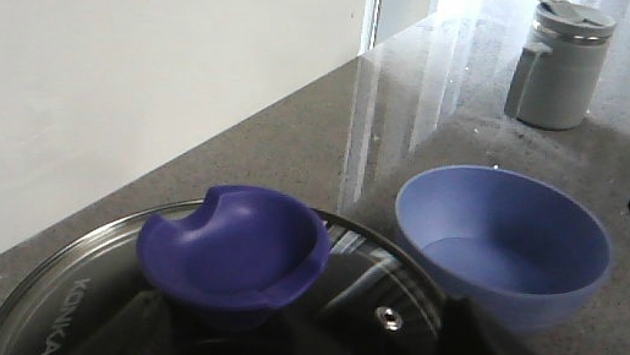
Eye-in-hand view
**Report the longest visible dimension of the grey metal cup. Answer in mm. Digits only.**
138

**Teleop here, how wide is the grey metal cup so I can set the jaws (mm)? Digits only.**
86

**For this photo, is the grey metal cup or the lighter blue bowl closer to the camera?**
lighter blue bowl

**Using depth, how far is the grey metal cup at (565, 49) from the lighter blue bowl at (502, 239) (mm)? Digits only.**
257

